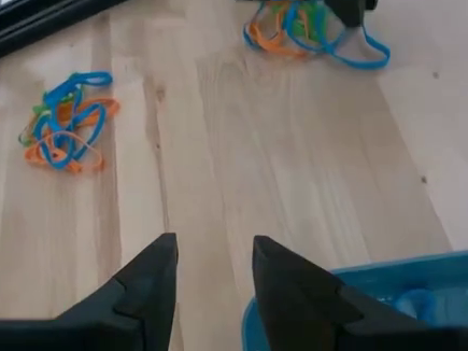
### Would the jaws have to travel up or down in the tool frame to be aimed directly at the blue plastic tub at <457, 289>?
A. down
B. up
A

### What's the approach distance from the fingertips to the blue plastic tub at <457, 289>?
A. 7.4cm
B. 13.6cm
A

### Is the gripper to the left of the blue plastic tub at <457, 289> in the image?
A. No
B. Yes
B

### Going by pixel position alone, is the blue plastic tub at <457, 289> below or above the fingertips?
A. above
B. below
B

